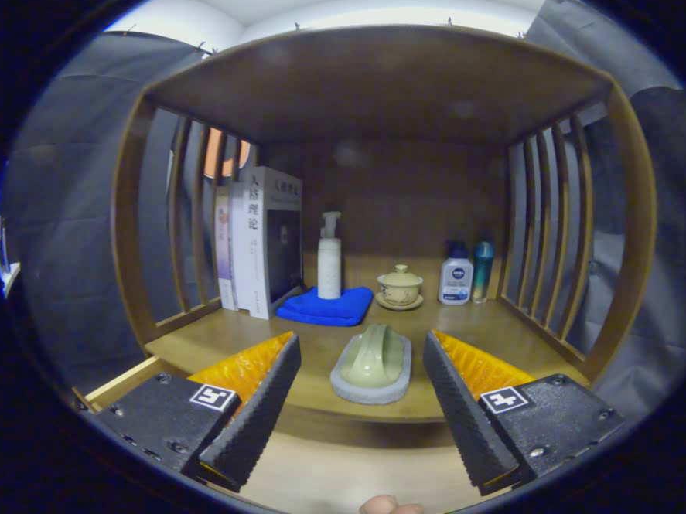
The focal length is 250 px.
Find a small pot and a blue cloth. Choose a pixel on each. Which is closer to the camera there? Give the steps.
Small pot: pixel (401, 283), depth: about 41.9 cm
Blue cloth: pixel (339, 311), depth: about 36.4 cm
Depths: 36.4 < 41.9
Answer: blue cloth
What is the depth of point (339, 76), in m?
0.237
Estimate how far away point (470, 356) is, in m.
0.105
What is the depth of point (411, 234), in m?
0.487
